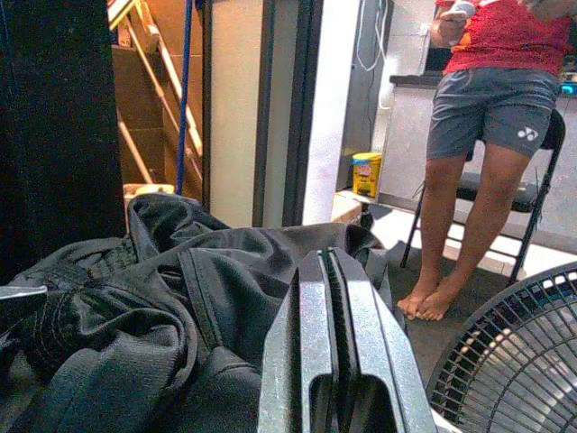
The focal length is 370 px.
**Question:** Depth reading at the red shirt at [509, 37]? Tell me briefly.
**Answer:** 106.4 centimeters.

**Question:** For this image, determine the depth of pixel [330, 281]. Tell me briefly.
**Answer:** 8.8 centimeters.

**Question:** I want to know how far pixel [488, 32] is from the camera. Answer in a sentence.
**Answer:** Its depth is about 109.4 centimeters.

